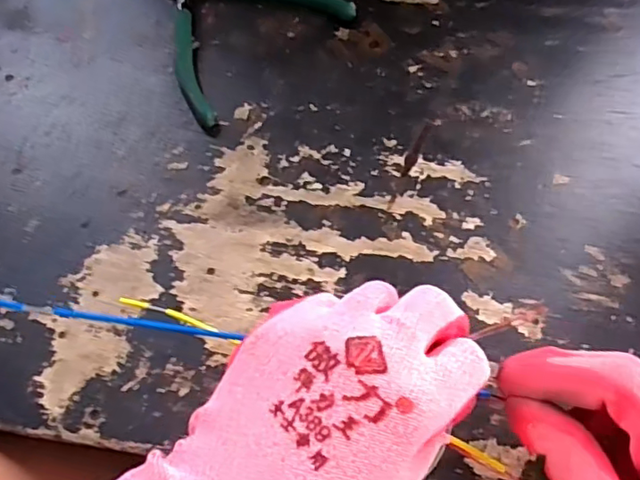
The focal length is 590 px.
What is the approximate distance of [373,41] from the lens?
41.0cm

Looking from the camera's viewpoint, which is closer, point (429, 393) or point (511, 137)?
point (429, 393)

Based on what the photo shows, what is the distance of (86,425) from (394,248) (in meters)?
0.193

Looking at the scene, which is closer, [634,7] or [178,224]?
[178,224]

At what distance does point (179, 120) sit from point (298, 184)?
0.311 ft

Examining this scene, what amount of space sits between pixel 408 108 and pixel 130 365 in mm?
232

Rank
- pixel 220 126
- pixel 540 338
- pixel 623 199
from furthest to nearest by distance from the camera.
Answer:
pixel 220 126 > pixel 623 199 > pixel 540 338

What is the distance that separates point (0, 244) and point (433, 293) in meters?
0.276

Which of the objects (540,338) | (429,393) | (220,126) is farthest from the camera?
(220,126)

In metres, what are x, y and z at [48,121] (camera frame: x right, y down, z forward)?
(-0.178, -0.078, 0.400)

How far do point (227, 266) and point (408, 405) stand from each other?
19.0cm

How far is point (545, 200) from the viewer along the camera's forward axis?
13.78 inches

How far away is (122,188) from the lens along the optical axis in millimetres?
381

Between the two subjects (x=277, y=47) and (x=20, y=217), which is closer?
(x=20, y=217)

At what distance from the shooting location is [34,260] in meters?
0.359

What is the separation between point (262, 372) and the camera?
0.200 meters

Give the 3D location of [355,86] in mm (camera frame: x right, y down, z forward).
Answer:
(25, -104, 396)

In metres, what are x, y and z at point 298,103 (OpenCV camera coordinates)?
(-0.014, -0.092, 0.395)

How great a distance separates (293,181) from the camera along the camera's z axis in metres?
0.371

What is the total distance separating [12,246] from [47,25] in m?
0.178

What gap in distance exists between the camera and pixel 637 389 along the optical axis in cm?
20.1

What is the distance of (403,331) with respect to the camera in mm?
205

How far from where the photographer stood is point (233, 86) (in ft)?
1.322
